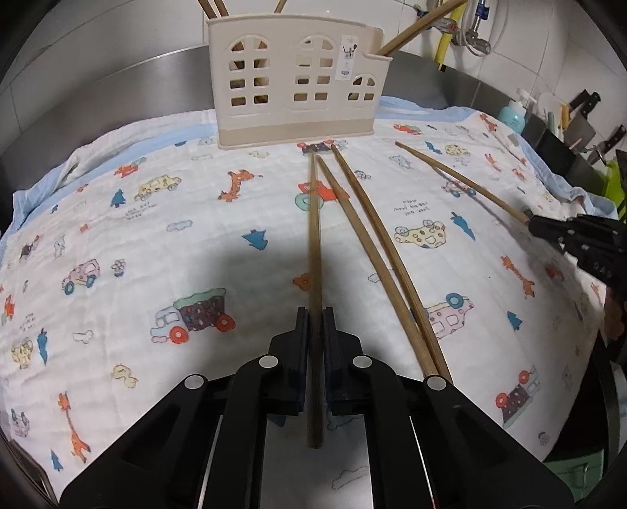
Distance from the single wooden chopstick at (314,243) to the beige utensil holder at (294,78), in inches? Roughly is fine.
~6 in
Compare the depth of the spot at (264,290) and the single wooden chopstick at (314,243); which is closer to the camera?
The spot at (264,290)
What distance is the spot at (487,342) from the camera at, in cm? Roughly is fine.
~13 cm
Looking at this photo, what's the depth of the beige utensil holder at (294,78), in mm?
~186 mm
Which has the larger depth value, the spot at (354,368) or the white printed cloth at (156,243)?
The white printed cloth at (156,243)
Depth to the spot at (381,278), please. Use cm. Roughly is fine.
~15 cm
